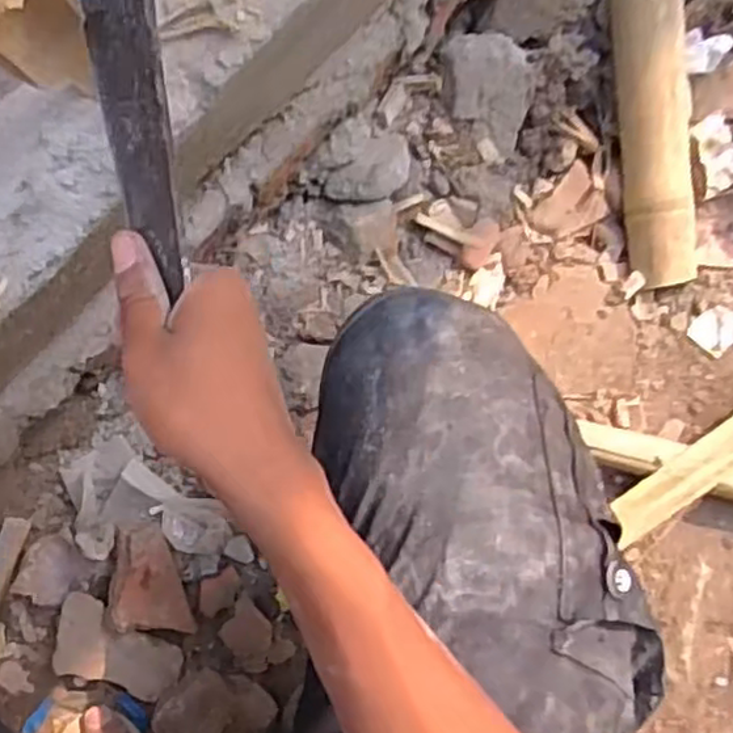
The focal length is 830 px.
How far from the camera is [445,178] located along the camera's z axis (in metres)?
0.759

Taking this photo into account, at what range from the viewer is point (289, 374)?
713 millimetres

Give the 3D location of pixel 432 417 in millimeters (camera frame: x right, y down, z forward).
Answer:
(31, 31, 464)

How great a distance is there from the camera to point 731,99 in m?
0.833

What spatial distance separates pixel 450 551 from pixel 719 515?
1.422ft

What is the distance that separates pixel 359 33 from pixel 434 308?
249 mm

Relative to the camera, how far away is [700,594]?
2.561 feet

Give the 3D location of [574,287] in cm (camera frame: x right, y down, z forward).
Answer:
(17.0, -5.9, 79.4)

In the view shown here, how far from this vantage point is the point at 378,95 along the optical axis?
73.4cm

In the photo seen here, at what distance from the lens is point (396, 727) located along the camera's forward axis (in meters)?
0.326

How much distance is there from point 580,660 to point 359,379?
0.193 m

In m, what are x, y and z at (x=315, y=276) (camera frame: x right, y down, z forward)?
(-0.049, -0.070, 0.718)

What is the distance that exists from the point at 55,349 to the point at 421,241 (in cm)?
32.9

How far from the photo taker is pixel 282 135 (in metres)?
0.625

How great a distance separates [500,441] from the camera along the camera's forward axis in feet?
1.532

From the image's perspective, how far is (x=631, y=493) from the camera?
0.749 metres

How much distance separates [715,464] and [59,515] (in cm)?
55.2

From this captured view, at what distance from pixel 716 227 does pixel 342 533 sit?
1.974 feet
